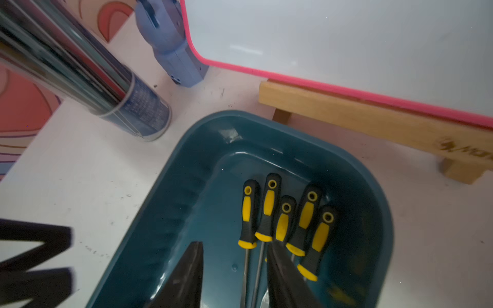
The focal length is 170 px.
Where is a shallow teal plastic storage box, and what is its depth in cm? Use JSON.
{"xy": [235, 146], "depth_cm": 20.6}
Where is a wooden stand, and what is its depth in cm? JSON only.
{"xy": [427, 137], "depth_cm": 11.9}
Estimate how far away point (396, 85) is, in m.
0.125
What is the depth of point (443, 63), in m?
0.108
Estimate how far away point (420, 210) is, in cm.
15.1
